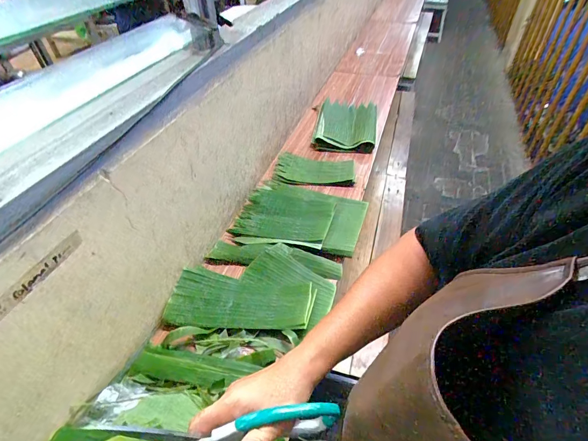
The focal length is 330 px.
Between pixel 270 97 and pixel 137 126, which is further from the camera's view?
pixel 270 97

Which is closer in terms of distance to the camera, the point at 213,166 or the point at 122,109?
the point at 122,109

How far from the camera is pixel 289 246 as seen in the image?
77.8 cm

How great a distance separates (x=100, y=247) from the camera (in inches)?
19.28

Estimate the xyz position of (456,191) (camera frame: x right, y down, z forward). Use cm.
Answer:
(97.2, -17.6, 200.2)

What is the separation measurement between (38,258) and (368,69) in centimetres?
148.2

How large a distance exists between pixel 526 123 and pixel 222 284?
2479mm

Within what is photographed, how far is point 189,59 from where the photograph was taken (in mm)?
719

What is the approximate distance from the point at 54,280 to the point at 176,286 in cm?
27.6

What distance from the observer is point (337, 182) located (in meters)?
0.969

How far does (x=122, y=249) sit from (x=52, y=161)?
0.167 metres

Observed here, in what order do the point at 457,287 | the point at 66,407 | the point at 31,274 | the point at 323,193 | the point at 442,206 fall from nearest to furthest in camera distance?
the point at 457,287 < the point at 31,274 < the point at 66,407 < the point at 323,193 < the point at 442,206

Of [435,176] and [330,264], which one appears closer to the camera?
[330,264]

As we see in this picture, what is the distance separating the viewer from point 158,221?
2.000 feet

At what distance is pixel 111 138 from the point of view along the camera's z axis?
48.5cm

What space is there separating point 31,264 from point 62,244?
41mm

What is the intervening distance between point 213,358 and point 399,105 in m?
1.977

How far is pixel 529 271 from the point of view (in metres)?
0.223

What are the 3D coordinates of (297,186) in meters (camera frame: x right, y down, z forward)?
(0.010, -0.098, 0.960)

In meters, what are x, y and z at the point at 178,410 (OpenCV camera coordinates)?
(-0.185, 0.306, 0.536)

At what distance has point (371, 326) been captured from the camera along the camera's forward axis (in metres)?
0.376

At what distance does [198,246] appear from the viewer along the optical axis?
767 millimetres

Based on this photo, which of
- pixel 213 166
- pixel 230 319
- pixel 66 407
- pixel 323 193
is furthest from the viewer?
pixel 323 193
